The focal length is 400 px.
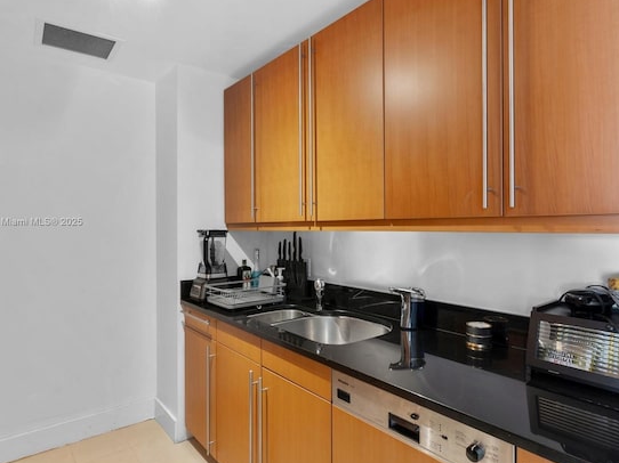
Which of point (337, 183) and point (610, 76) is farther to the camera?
point (337, 183)

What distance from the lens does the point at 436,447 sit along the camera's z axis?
1.09 metres

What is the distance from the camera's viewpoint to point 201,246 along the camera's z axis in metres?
2.58

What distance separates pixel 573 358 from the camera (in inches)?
44.7

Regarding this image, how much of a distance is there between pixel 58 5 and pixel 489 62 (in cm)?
187

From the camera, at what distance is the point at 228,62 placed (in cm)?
248

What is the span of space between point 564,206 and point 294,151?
1260 millimetres

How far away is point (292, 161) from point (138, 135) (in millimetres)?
1299

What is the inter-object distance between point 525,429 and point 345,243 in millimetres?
1490

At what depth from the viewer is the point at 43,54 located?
232 cm

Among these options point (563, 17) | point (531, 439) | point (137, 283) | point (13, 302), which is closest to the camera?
point (531, 439)

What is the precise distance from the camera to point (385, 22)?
1536mm

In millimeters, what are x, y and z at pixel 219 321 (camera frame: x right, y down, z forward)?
(-464, 461, 2086)

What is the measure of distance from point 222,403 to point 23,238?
149 centimetres

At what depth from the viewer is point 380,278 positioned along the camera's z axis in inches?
83.3

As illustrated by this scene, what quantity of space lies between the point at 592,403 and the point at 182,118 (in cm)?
239

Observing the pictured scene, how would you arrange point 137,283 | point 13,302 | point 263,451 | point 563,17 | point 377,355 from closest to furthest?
point 563,17, point 377,355, point 263,451, point 13,302, point 137,283

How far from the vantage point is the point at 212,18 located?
1952mm

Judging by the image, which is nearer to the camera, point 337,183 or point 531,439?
point 531,439

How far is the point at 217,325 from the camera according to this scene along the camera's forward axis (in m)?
2.13

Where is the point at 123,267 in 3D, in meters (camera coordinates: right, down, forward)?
(-1.23, 0.24, 2.66)

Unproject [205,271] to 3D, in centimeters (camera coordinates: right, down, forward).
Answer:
(-64, 25, 247)

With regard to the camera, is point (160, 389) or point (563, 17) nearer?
point (563, 17)
